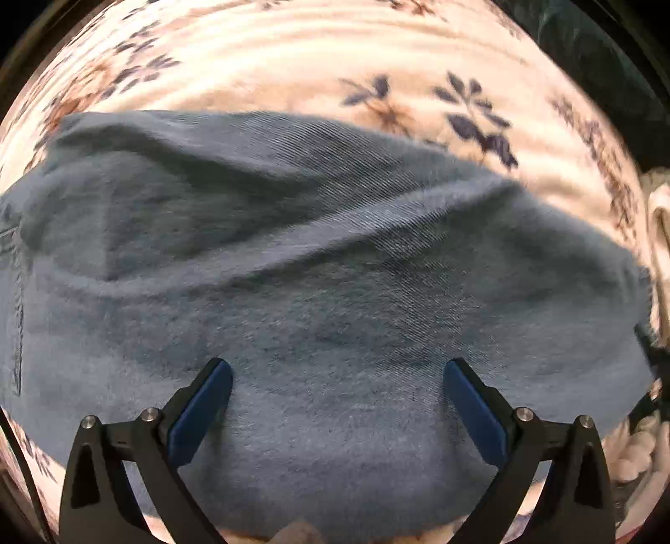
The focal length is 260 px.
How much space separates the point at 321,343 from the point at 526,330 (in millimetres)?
109

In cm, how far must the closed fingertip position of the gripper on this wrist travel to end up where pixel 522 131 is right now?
20.7

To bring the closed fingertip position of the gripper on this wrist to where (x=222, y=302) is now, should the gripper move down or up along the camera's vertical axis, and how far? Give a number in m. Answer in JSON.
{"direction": "up", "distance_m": 0.027}

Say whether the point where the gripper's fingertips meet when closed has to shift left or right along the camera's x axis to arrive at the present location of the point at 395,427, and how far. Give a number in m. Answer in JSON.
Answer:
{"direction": "right", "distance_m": 0.027}

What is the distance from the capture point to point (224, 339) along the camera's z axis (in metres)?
0.105

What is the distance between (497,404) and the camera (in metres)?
0.071

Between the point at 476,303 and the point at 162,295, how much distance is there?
15.1 cm

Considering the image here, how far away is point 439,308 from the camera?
0.109 meters

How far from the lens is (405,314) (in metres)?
0.108

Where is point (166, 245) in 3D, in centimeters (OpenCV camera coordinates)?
(-8.4, -1.9, 10.5)

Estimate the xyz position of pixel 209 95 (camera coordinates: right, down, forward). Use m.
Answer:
(-0.079, -0.116, 0.111)

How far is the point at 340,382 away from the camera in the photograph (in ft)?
0.350

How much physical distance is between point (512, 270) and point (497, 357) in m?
0.045

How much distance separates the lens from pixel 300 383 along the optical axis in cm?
10.6

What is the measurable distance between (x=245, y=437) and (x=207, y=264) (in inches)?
3.22

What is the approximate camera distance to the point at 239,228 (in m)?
0.106

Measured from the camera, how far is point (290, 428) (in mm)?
102

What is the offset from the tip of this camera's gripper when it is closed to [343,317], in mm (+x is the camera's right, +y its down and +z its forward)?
(3, -21, -24)

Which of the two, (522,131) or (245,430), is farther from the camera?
(522,131)

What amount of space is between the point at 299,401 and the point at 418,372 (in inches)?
2.17

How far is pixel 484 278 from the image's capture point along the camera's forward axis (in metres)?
0.110

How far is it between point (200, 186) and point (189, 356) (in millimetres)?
81

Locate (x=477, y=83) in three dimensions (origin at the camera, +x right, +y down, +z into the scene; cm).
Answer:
(11.0, -15.8, 13.3)
